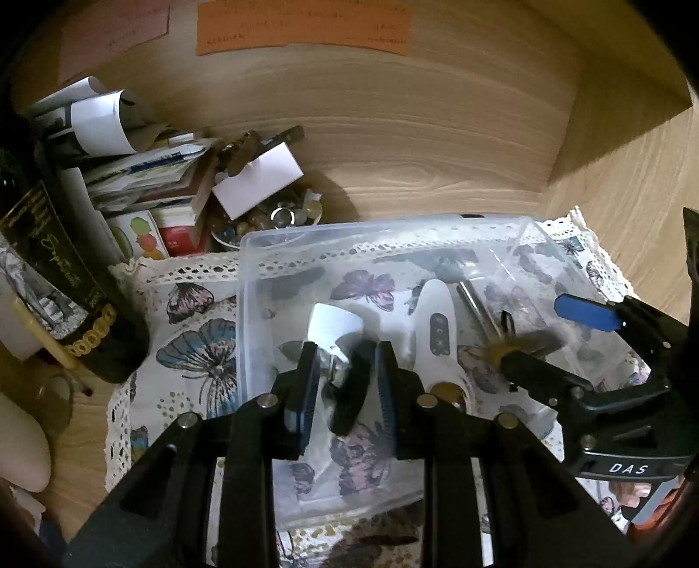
> Of pixel <437, 462> and the white box at <258, 179>, is the latter farther from the camera?
Yes.
> If you measured straight from the white box at <258, 179> to pixel <209, 412> with a ruler, what would you get? (Unit: inches)
About 7.0 in.
> Between pixel <296, 93> and pixel <209, 412>, what's closest to the camera?
Pixel <209, 412>.
> What's the camera depth reading for pixel <169, 151>? (Unit: inches)
About 5.4 in.
> Which one's further back, pixel <356, 135> or pixel <123, 222>?
Pixel <356, 135>.
